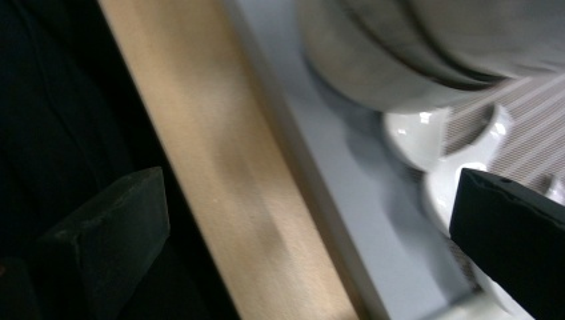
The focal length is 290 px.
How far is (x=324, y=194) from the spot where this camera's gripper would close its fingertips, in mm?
46

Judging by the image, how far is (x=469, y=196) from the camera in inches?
2.96

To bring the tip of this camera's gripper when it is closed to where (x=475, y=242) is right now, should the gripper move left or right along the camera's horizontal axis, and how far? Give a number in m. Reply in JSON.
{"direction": "right", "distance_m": 0.041}

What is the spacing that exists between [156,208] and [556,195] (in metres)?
0.25

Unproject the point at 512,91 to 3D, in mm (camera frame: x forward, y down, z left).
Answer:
(232, -55, -186)

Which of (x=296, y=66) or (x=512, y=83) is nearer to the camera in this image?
(x=296, y=66)

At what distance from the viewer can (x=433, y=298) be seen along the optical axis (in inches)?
6.09

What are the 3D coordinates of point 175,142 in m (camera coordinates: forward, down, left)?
(0.148, -0.009, 0.055)

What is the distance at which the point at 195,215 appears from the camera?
0.14 metres

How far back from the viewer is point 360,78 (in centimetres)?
12.6

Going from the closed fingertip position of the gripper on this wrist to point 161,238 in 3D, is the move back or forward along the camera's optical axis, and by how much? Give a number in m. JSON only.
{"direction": "back", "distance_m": 0.032}

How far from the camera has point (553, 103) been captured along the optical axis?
0.25m

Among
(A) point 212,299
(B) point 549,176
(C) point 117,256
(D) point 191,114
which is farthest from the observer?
(B) point 549,176

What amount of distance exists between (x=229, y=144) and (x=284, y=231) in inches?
2.15

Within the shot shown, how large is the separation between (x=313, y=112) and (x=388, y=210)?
6.8 cm

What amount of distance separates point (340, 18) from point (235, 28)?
8.7cm

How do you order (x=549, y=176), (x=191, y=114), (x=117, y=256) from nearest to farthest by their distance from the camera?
1. (x=117, y=256)
2. (x=191, y=114)
3. (x=549, y=176)

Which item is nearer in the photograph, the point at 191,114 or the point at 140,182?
the point at 140,182

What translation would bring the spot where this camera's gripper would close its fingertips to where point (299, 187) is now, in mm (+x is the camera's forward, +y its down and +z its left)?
(49, 9, -1)

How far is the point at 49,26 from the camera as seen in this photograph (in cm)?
15.7

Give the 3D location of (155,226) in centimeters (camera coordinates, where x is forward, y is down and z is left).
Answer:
(7.7, 1.8, 3.4)

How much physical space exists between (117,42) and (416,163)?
17.3 cm

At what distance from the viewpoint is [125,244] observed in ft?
0.21

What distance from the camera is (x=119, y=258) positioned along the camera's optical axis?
63mm

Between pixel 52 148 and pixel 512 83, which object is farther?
pixel 512 83

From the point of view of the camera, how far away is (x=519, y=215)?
6.3cm

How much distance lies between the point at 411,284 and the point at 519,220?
10.5 centimetres
